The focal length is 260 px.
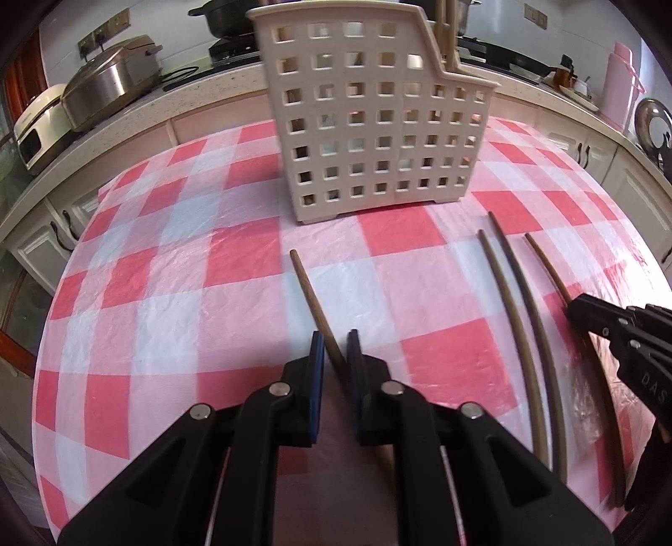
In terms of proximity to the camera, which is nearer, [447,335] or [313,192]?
[447,335]

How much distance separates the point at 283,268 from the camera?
16.3 centimetres

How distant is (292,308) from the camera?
146mm

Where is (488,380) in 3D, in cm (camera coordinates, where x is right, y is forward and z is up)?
(8.1, 11.2, -5.5)

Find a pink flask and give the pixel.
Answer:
(618, 84)

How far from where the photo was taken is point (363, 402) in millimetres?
76

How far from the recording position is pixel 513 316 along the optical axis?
0.426 ft

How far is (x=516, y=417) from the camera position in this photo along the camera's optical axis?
97 millimetres

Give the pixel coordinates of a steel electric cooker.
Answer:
(110, 84)

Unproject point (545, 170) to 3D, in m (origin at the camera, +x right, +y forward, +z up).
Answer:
(0.285, 0.243, 0.143)

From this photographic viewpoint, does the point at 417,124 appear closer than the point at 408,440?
No

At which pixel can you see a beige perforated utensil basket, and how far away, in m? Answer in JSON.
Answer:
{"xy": [378, 126], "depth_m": 0.132}

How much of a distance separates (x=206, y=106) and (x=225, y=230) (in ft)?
0.837

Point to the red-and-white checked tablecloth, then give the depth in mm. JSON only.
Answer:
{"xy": [168, 269], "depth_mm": 170}

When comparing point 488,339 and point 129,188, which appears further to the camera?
point 129,188

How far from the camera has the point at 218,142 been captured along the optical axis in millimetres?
305

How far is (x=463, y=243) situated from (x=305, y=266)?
111 millimetres

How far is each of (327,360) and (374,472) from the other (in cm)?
6.2

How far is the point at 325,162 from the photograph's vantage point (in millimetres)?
146

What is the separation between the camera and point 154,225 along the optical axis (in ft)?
0.672

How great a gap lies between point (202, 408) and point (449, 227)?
0.186 metres
